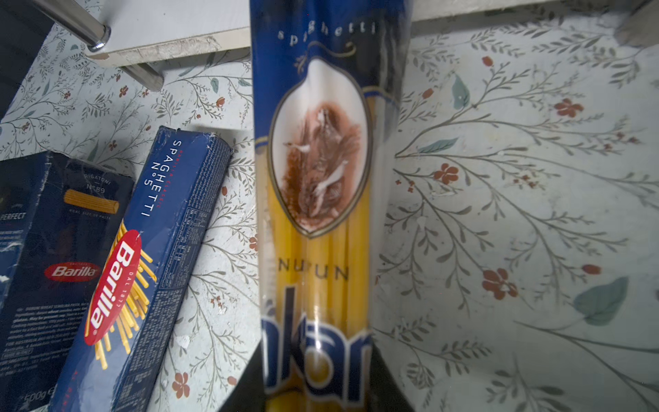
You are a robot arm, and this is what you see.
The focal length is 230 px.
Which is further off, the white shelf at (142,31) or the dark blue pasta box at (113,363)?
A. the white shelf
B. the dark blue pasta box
A.
